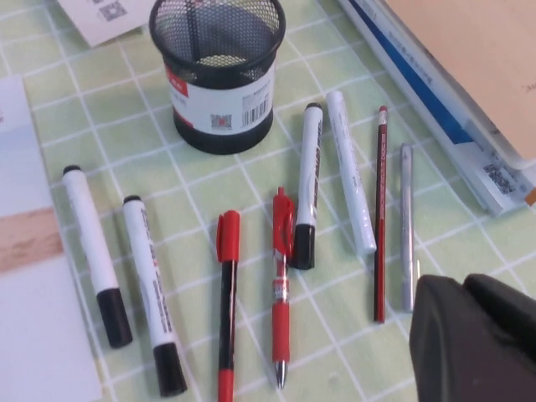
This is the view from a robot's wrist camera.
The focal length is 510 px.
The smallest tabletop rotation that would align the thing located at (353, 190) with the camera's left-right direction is 83°.
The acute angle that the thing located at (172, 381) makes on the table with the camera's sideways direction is 72°.
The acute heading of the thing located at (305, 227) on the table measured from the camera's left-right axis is 85°.
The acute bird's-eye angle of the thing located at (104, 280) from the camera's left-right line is 67°.
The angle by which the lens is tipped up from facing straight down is 29°.
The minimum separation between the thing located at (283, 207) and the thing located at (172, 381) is 5.5 cm.
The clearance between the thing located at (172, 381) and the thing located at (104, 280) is 1.0 cm.
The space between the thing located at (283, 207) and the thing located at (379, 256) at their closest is 5.8 cm.
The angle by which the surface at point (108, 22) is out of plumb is 89°.
